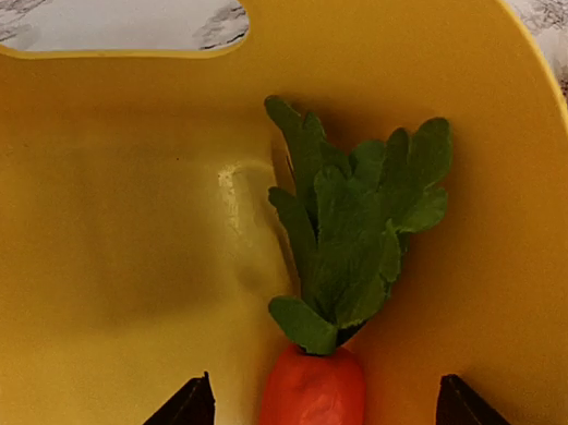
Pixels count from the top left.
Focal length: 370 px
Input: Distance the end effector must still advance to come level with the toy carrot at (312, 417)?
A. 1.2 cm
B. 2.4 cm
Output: A
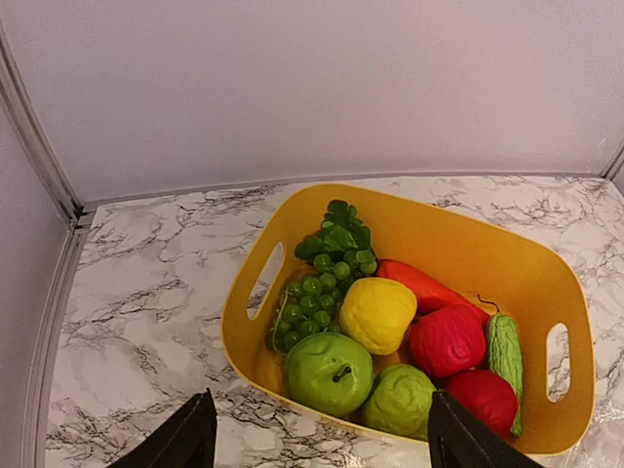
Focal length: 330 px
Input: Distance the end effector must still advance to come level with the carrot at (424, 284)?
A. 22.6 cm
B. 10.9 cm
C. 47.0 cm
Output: A
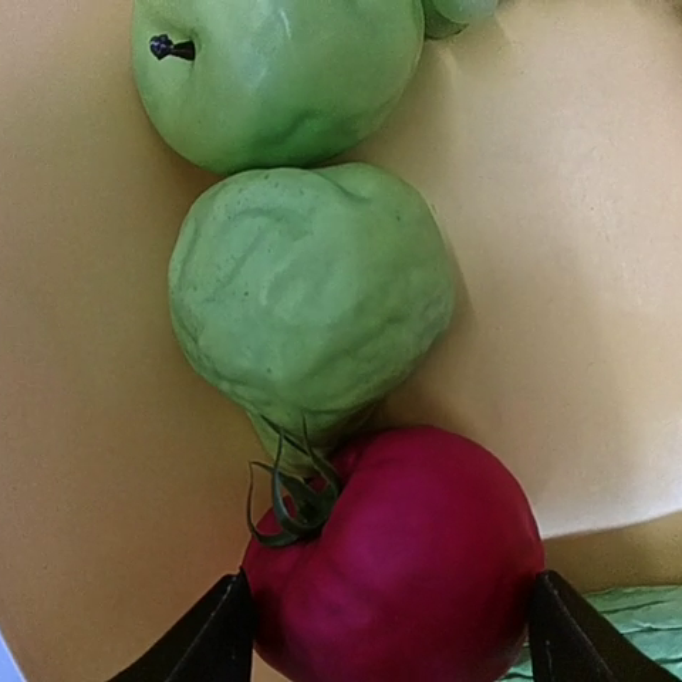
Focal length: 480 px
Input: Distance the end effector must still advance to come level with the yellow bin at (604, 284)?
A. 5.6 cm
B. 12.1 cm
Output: A
